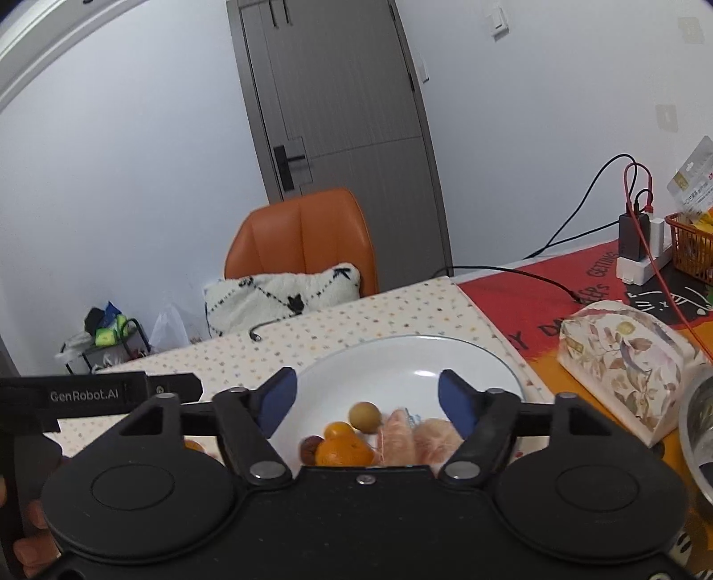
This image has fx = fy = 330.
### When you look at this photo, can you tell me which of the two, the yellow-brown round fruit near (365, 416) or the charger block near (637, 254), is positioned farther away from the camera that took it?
charger block

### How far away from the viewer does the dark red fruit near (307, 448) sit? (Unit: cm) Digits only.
23.6

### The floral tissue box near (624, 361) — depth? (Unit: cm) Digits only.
19.6

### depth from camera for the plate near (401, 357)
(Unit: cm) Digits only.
32.7

